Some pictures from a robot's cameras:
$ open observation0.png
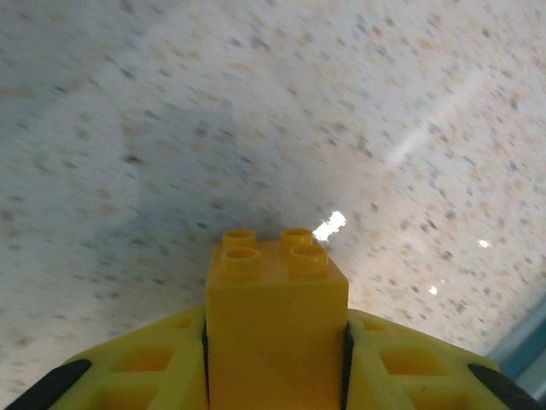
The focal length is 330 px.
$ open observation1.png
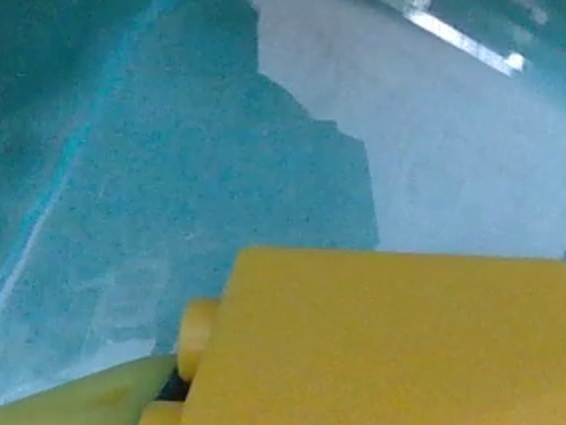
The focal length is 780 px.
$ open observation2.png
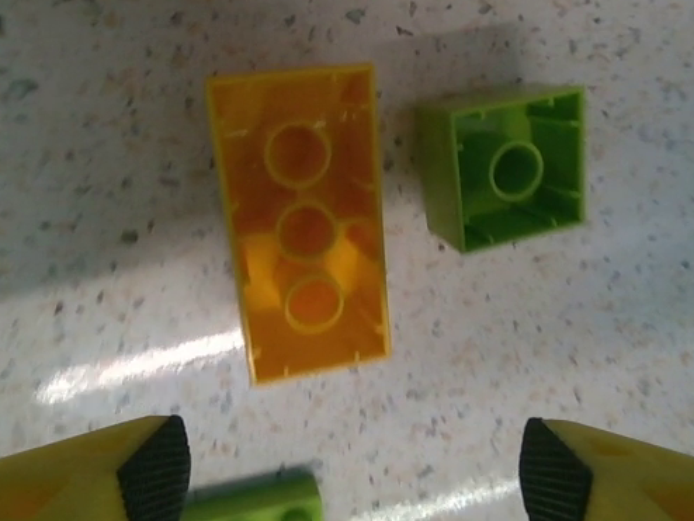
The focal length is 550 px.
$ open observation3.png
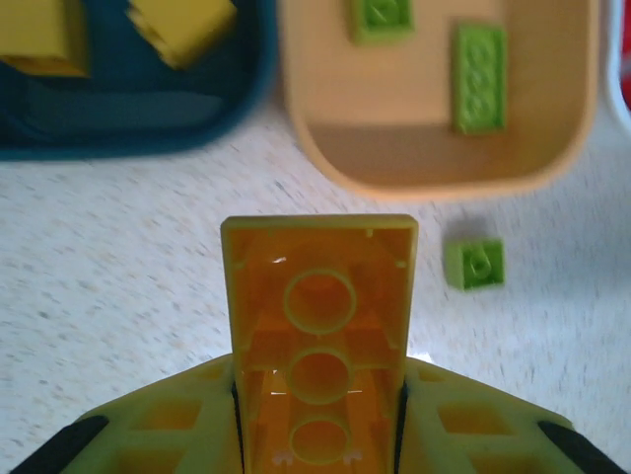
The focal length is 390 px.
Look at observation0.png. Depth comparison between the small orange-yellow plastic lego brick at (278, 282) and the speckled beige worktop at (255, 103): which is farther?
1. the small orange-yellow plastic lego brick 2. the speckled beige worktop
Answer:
2. the speckled beige worktop
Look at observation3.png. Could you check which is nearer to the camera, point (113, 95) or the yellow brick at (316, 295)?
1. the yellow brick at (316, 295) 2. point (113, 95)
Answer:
1. the yellow brick at (316, 295)
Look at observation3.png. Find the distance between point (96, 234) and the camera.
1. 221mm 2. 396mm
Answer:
1. 221mm
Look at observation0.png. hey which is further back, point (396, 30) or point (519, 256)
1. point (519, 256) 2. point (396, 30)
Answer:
1. point (519, 256)
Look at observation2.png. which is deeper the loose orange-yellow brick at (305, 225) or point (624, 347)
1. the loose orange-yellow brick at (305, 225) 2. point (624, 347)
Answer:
2. point (624, 347)
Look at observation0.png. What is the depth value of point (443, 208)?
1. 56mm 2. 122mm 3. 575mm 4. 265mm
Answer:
2. 122mm
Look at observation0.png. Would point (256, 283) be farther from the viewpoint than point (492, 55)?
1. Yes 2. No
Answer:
2. No
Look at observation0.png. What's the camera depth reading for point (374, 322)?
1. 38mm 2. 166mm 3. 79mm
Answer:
3. 79mm
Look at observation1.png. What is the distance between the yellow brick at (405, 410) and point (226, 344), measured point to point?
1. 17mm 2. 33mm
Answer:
1. 17mm
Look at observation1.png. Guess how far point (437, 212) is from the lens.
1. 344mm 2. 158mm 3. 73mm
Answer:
2. 158mm
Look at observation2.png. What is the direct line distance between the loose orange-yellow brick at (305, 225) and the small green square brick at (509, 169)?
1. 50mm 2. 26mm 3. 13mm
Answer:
1. 50mm
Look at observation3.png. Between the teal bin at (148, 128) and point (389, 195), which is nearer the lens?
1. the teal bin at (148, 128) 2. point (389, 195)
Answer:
2. point (389, 195)
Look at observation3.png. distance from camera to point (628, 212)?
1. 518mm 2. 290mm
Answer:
2. 290mm
